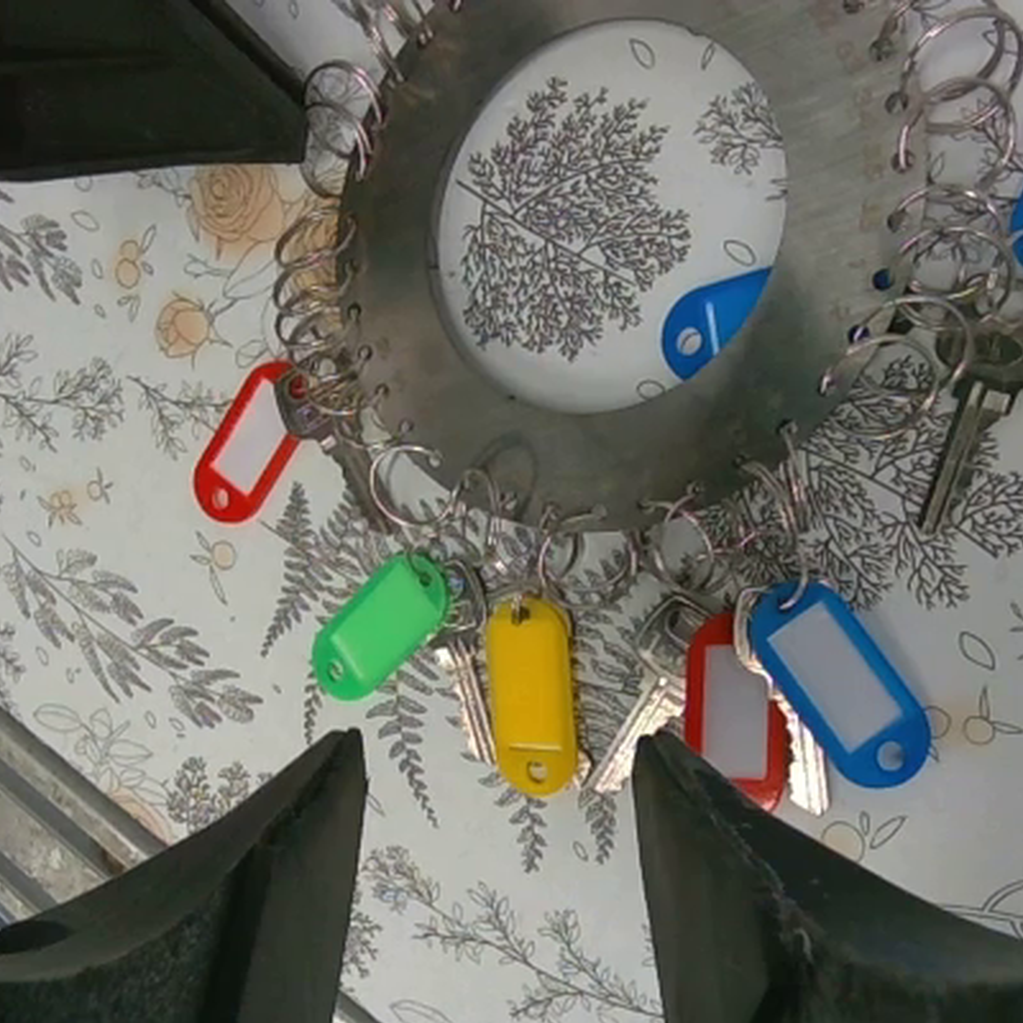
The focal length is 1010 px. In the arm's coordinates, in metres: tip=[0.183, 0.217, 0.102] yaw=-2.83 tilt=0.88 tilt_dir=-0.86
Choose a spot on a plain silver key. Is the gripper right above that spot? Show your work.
Plain silver key: pixel (668, 627)
Spot straight below the gripper: (674, 674)
Gap right in the image ≈ -0.002 m
Gap up in the image ≈ 0.011 m
Image right, in the arm's axes = (cos(yaw), sin(yaw)) = (cos(-2.83), sin(-2.83)) = (-0.952, -0.307)
Image up, in the arm's axes = (-sin(yaw), cos(yaw)) = (0.307, -0.952)
Move = gap right * image right + gap up * image up = -0.002 * (-0.952, -0.307) + 0.011 * (0.307, -0.952) = (0.005, -0.010) m
Goal = tip + move = (0.183, 0.217) + (0.005, -0.010) = (0.188, 0.207) m
Distance to move = sqrt(0.005^2 + (-0.010)^2) = 0.011 m
Lined up (within 0.02 m)? 0.011 < 0.02, so yes
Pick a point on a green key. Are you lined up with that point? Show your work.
Green key: pixel (402, 602)
Spot straight below the gripper: (674, 674)
Gap right in the image ≈ -0.071 m
Gap up in the image ≈ 0.015 m
Image right, in the arm's axes = (cos(yaw), sin(yaw)) = (cos(-2.83), sin(-2.83)) = (-0.952, -0.307)
Image up, in the arm's axes = (-sin(yaw), cos(yaw)) = (0.307, -0.952)
Move = gap right * image right + gap up * image up = -0.071 * (-0.952, -0.307) + 0.015 * (0.307, -0.952) = (0.072, 0.008) m
Goal = tip + move = (0.183, 0.217) + (0.072, 0.008) = (0.255, 0.225) m
Distance to move = sqrt(0.072^2 + 0.008^2) = 0.072 m
Lined up (within 0.02 m)? 0.072 >= 0.02, so no
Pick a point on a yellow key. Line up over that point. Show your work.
Yellow key: pixel (528, 640)
Spot straight below the gripper: (674, 674)
Gap right in the image ≈ -0.035 m
Gap up in the image ≈ 0.007 m
Image right, in the arm's axes = (cos(yaw), sin(yaw)) = (cos(-2.83), sin(-2.83)) = (-0.952, -0.307)
Image up, in the arm's axes = (-sin(yaw), cos(yaw)) = (0.307, -0.952)
Move = gap right * image right + gap up * image up = -0.035 * (-0.952, -0.307) + 0.007 * (0.307, -0.952) = (0.035, 0.004) m
Goal = tip + move = (0.183, 0.217) + (0.035, 0.004) = (0.218, 0.221) m
Distance to move = sqrt(0.035^2 + 0.004^2) = 0.035 m
Already lined up (within 0.02 m)? 0.035 >= 0.02, so no
